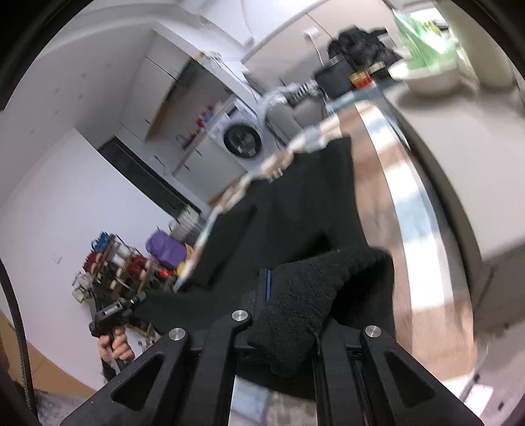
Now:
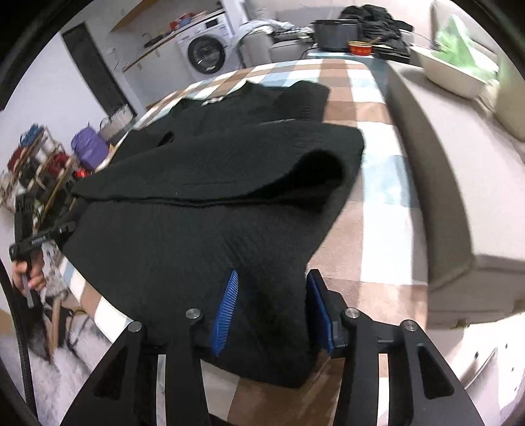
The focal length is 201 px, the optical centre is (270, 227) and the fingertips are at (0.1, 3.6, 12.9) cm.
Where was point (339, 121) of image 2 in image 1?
[369, 175]
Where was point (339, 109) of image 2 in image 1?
[366, 161]
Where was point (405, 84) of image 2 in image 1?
[403, 117]
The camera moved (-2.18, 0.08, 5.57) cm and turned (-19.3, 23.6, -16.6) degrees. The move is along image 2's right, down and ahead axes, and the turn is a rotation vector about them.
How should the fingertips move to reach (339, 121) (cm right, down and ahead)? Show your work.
Same point in image 1: (369, 175)
Lens distortion: too large to triangulate
Estimated depth ≈ 21.1 cm
Right of the camera ≈ 8.5 cm
Down from the camera ≈ -13.0 cm
From the fingertips = (right, down, depth) − fingertips = (8.5, -13.0, 21.1) − (0.1, 3.6, 12.9) = (8.4, -16.6, 8.2) cm
Would the fingertips close on that exact spot? no
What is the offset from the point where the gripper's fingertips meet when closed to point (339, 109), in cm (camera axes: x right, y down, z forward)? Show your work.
Same point in image 1: (366, 161)
Lens distortion: large, but it mostly cancels out here
Without the rotation = (366, 161) rotated by (19.3, -23.6, 16.6) degrees = (309, 110)
Disparity in x = 309 − 339 = -30 px
Pixels from centre = 309 − 270 = 39 px
Depth = (focal length × move right − pixels from centre × move ahead) / disparity = (201 × (-2.18) − 39 × 5.57) / (-30) = (-438.18 − 217.23) / (-30) = -655.41 / (-30) = 21.8 cm
Right of the camera ≈ 9.0 cm
Down from the camera ≈ -15.4 cm
From the fingertips = (right, down, depth) − fingertips = (9.0, -15.4, 21.8) − (0.1, 3.6, 12.9) = (8.9, -19.0, 8.9) cm
Would the fingertips close on that exact spot? no
